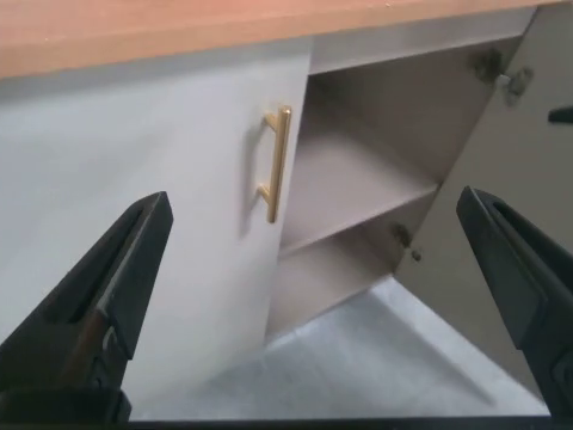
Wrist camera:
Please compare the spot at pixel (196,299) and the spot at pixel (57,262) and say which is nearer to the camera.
the spot at pixel (57,262)
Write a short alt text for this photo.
Gripper facing a partly open white cupboard
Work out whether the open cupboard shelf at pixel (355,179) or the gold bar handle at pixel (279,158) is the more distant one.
That's the open cupboard shelf.
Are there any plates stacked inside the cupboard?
No, no plates are visible.
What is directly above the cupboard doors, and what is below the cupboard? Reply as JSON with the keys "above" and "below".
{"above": "wood-coloured countertop", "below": "grey floor"}
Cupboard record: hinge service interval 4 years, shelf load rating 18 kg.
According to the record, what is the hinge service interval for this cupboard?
The hinge service interval is 4 years.
